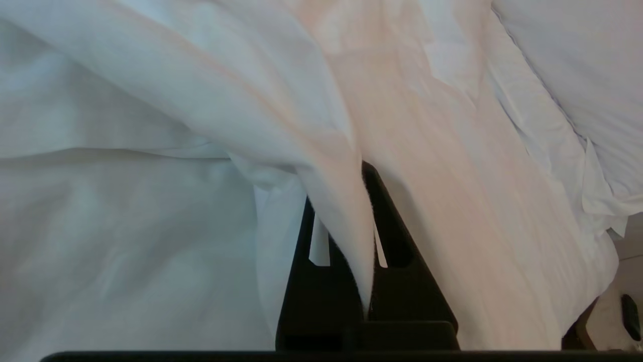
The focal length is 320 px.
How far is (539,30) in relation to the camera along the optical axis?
0.748 metres

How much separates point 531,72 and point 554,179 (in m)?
0.257

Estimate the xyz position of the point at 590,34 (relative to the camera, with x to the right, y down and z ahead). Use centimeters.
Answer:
(58.0, -33.1, 69.1)

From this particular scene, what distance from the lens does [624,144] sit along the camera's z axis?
699mm

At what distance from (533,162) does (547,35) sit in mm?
298

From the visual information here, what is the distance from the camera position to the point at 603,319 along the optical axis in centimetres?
79.6

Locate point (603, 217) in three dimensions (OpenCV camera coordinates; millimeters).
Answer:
(609, 63, 695)

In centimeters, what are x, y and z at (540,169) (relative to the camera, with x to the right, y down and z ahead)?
(48.6, -4.1, 71.5)

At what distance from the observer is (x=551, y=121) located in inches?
28.86

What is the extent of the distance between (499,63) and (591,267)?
19.14 inches

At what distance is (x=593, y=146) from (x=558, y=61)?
0.678 ft

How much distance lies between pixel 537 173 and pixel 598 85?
24.9 centimetres

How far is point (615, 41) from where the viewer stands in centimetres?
68.3

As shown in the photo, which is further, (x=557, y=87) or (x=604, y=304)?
(x=604, y=304)

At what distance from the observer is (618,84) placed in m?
0.702

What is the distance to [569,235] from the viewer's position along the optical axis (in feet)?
2.113

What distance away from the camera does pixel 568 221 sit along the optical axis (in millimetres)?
668

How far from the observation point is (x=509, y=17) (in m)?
0.834

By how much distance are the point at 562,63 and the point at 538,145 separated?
195 mm

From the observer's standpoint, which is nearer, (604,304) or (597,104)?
(597,104)
